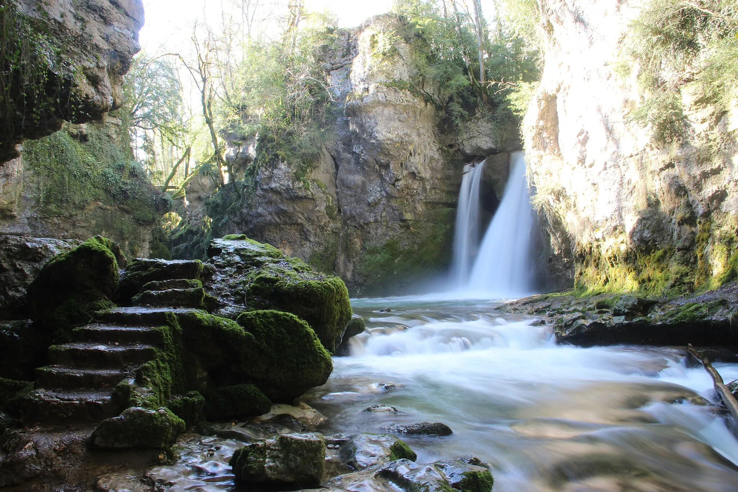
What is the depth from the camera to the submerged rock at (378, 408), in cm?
495.3
